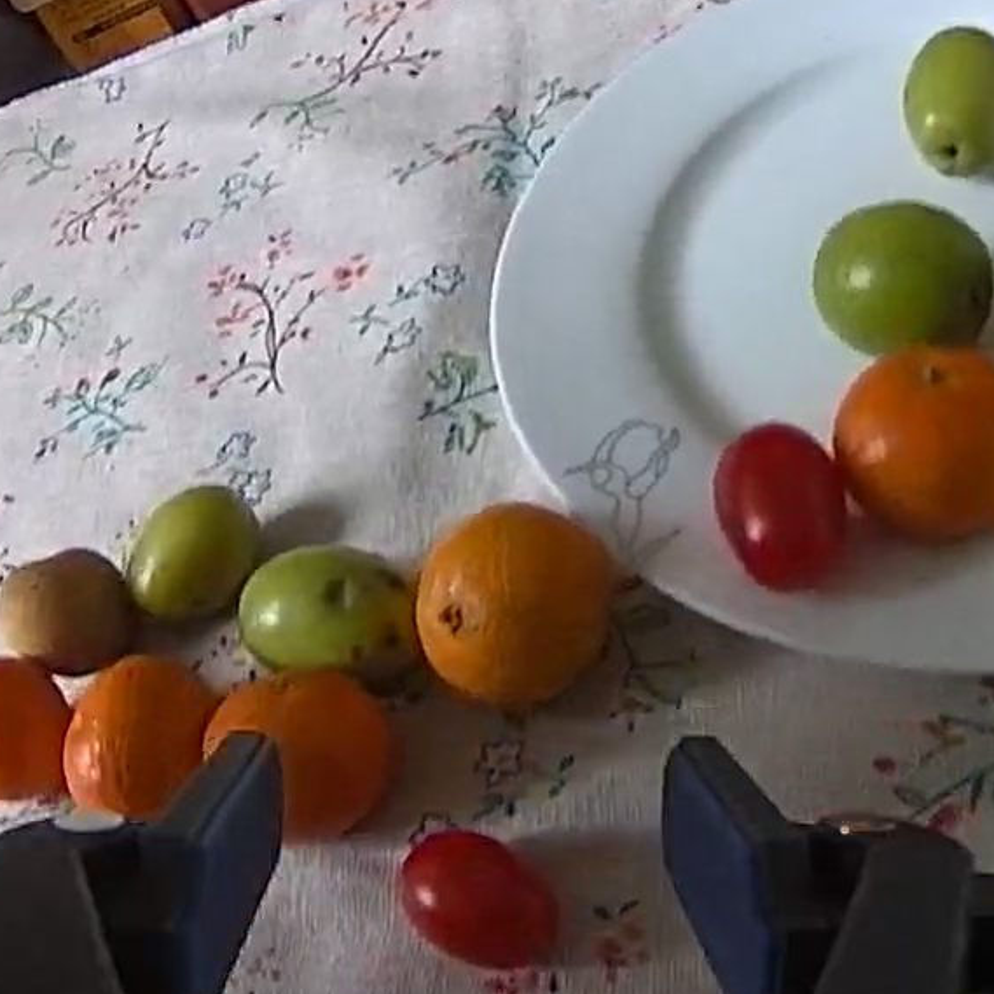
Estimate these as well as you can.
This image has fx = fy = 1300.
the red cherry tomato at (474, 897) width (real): 1.0 inches
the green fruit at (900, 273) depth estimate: 8.6 inches
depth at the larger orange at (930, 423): 7.5 inches
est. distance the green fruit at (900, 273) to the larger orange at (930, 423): 1.5 inches
